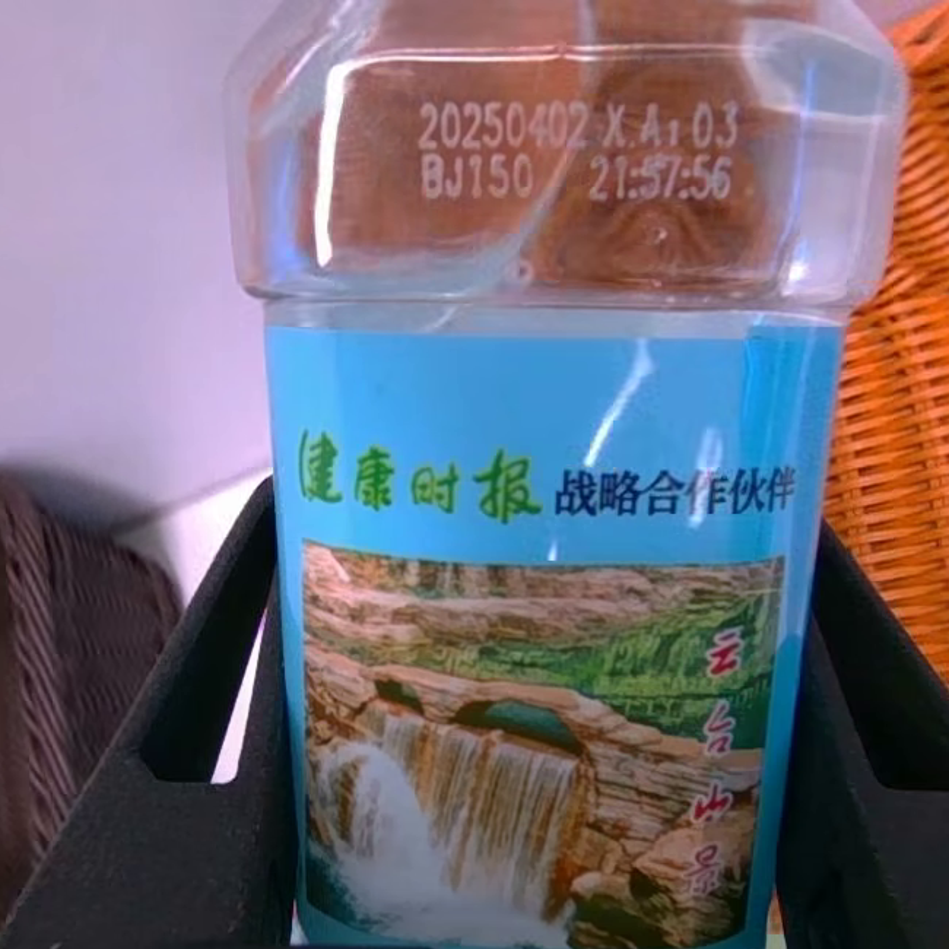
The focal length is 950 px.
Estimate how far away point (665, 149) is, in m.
0.075
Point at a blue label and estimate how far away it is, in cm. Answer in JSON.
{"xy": [552, 491], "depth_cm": 7.8}
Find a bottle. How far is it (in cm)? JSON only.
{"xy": [565, 184], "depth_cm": 7.6}
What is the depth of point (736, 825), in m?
0.089
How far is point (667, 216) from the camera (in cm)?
7.6
